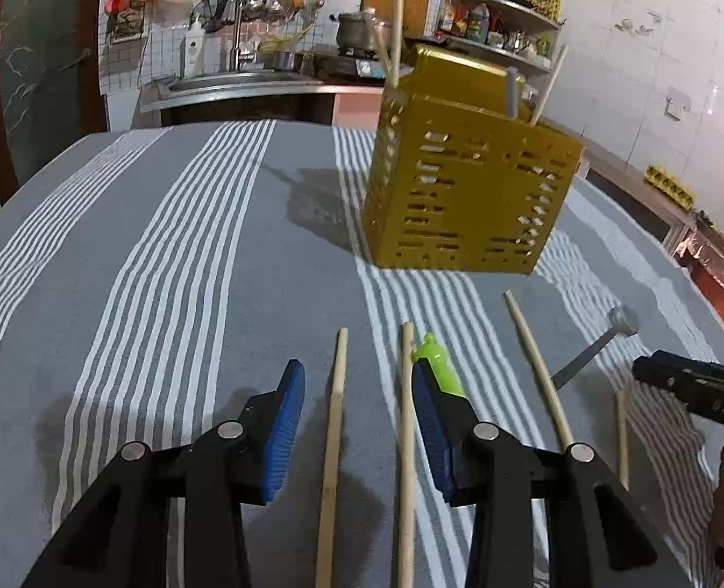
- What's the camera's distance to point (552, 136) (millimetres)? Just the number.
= 190
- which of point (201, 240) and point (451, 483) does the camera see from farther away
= point (201, 240)
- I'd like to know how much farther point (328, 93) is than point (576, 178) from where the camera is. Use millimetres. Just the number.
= 374
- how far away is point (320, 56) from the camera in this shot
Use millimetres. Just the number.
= 1121
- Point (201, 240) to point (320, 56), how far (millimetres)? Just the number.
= 1299
